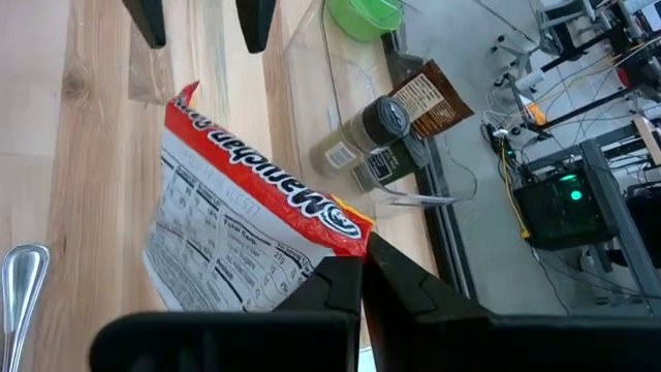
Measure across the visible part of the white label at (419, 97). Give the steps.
Real size ≈ 3.9 cm
Edge pixels: (409, 83), (428, 110)
Apparent size = sqrt((428 - 409)^2 + (110 - 83)^2) = 33 px
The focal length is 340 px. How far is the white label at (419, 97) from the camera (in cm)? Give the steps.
Depth = focal length * real size / apparent size = 340 * 3.9 / 33 = 40.2 cm
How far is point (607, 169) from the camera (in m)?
2.40
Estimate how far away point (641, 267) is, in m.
2.25
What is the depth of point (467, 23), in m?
3.49
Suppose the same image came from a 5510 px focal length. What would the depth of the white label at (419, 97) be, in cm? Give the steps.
Depth = focal length * real size / apparent size = 5510 * 3.9 / 33 = 651.2 cm
